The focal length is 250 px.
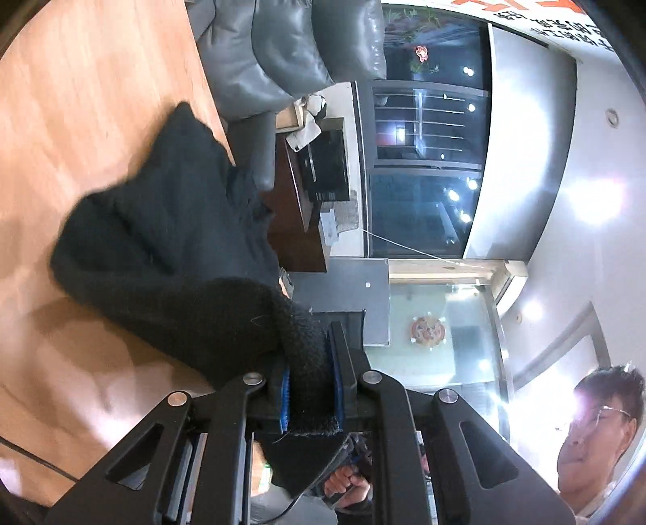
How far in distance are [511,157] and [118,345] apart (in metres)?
2.372

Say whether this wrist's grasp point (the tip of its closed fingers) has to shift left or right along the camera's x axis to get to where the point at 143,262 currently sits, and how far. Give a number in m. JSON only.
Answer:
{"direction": "left", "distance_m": 0.219}

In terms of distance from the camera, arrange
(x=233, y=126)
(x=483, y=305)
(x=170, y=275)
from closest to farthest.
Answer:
(x=170, y=275) → (x=233, y=126) → (x=483, y=305)

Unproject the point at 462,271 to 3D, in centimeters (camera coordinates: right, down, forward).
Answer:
(150.8, 3.6, 221.2)

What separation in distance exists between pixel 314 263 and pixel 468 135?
64.68 inches

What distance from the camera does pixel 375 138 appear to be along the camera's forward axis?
1619mm

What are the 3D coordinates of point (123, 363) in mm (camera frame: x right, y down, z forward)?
(-234, 118, 226)

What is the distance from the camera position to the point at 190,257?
1.143 ft

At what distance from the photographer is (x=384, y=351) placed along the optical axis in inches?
77.45

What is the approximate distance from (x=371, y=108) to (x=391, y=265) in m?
1.494

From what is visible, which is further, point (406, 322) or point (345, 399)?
point (406, 322)

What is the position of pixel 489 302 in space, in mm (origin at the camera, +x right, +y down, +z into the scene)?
(1790, 351, 2054)

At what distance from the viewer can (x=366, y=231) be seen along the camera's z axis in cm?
225.7

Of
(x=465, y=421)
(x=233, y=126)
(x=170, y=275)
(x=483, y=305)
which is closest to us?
(x=465, y=421)

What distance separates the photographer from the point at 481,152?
1.487m

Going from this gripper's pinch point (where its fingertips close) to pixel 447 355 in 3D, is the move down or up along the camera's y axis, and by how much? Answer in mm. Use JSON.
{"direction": "down", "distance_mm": 719}

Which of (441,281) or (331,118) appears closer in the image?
(331,118)

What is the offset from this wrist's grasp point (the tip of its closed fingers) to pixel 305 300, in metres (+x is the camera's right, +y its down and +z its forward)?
(-0.067, 0.259, 2.138)

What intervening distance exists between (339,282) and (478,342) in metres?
1.460

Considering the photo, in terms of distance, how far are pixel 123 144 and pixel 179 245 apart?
0.169m

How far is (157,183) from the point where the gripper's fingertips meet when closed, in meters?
0.309

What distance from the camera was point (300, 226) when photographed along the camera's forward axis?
1.671m

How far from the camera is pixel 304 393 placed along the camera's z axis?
0.081 m

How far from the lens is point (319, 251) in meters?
1.951

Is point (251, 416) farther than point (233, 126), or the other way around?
point (233, 126)

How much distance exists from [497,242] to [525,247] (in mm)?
425

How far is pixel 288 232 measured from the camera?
171.9 centimetres
